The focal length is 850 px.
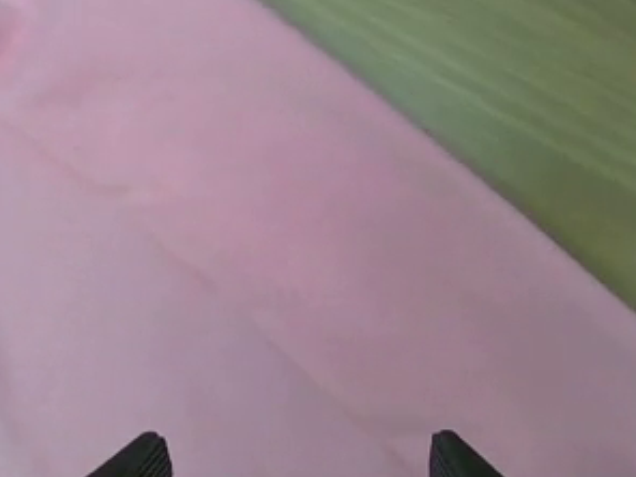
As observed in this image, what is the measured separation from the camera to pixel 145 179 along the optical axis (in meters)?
0.264

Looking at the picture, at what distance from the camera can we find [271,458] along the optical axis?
0.248 meters

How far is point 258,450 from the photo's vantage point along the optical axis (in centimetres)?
25.0

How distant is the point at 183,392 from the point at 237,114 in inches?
3.33

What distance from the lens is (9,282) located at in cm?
27.9

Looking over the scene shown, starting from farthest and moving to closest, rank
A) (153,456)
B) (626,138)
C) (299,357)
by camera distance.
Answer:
1. (299,357)
2. (626,138)
3. (153,456)

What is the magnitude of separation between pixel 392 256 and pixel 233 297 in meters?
0.050

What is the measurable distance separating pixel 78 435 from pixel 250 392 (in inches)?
2.47

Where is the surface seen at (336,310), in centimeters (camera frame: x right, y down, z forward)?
(0.5, 2.1, 24.3)

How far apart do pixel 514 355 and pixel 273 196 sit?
8.2 centimetres

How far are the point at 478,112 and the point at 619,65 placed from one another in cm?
3.8

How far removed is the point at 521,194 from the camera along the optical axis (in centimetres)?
23.0

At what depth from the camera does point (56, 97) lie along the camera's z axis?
0.274 m

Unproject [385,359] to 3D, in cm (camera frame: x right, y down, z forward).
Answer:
(1.9, 3.5, 23.8)

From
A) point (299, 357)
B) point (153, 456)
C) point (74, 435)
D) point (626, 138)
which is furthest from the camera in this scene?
point (74, 435)

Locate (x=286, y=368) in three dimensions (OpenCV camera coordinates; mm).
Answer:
(-9, 38, 248)

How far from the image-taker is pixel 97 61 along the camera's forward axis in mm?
270

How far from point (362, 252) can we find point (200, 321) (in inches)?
2.15

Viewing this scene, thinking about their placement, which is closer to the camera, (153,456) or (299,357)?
(153,456)

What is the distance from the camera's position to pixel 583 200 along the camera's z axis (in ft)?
0.737

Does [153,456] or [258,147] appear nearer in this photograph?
[153,456]

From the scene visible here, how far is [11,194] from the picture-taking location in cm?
28.0

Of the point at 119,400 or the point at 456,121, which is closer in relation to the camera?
the point at 456,121
